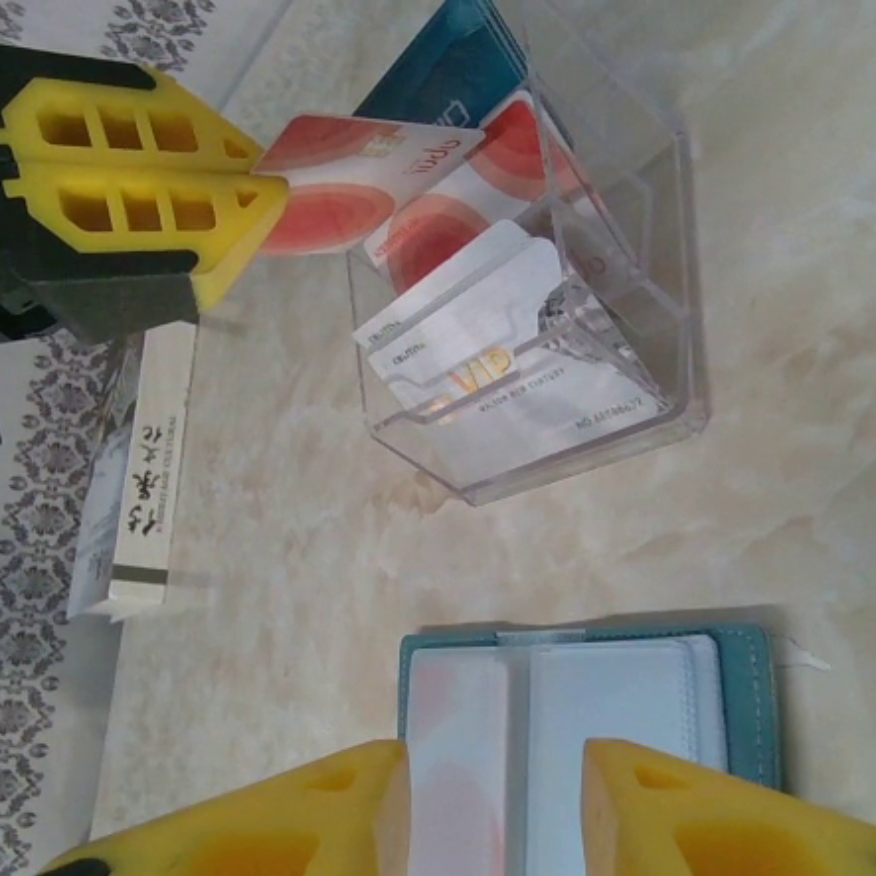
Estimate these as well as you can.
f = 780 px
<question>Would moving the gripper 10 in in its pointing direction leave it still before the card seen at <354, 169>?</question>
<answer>No.</answer>
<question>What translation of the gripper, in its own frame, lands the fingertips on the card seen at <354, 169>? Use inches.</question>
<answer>Left by 1.4 in / up by 2.3 in / forward by 6.1 in.</answer>
